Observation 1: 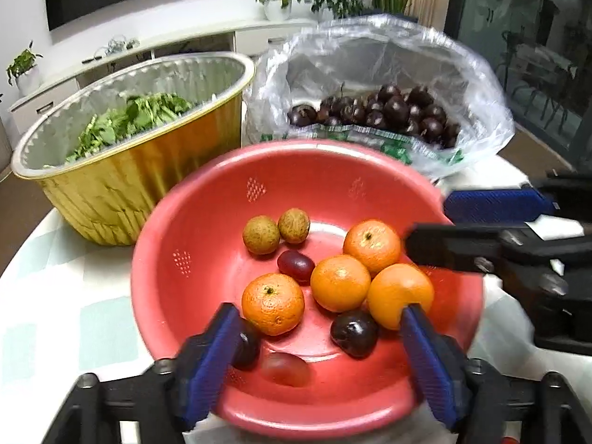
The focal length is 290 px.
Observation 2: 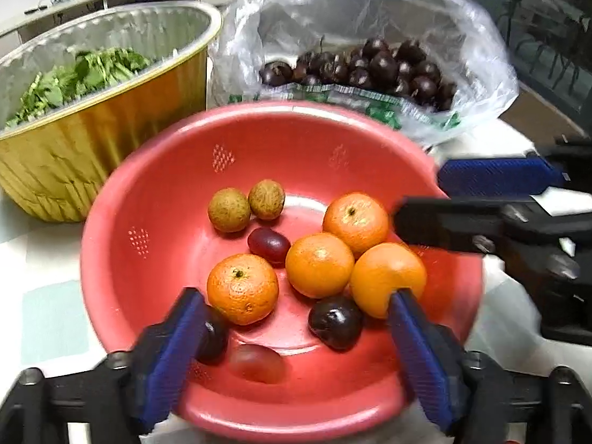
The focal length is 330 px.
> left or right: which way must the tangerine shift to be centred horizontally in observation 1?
Left.
